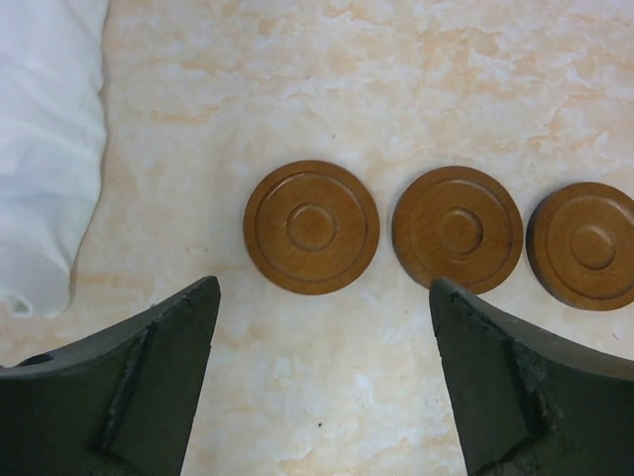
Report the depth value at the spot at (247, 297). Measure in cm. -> 30.8 cm
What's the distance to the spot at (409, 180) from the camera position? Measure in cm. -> 33.3 cm
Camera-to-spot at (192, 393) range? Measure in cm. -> 12.1 cm
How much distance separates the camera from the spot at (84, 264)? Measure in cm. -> 30.4 cm
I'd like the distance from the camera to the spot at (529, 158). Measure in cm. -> 34.3 cm
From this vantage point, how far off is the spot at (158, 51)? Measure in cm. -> 33.7 cm
